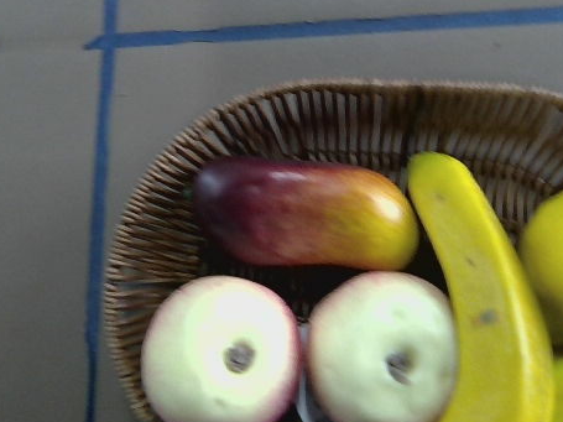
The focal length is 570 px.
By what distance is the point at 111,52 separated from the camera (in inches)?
14.49

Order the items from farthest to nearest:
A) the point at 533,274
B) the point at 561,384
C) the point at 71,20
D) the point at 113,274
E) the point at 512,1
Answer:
the point at 71,20, the point at 512,1, the point at 113,274, the point at 533,274, the point at 561,384

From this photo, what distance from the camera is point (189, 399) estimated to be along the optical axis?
264 mm

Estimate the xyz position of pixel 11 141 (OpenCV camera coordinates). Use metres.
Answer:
(-0.181, -0.046, 0.372)

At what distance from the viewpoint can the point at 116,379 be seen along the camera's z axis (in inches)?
13.89

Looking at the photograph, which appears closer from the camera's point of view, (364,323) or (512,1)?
(364,323)

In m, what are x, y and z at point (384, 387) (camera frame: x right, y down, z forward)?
(0.045, 0.078, 0.260)

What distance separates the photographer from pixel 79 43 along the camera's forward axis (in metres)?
0.371

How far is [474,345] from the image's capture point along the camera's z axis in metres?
0.250

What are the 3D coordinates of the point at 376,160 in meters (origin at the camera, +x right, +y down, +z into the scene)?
(0.054, -0.029, 0.329)

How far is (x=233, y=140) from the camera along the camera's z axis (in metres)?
0.324

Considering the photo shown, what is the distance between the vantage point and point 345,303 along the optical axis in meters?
0.278

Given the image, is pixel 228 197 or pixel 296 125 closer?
pixel 228 197

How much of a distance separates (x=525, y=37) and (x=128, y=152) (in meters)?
0.250

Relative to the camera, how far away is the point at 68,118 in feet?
1.209

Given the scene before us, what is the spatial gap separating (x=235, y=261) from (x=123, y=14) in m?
0.185

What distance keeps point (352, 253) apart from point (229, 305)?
6.6cm

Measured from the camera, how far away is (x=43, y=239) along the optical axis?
36.5 cm

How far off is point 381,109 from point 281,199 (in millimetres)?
79

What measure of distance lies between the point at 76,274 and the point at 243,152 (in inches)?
5.37

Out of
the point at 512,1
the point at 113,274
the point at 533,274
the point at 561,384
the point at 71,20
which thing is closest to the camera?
the point at 561,384

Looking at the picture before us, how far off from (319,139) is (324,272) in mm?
75

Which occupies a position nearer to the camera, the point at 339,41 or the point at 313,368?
the point at 313,368
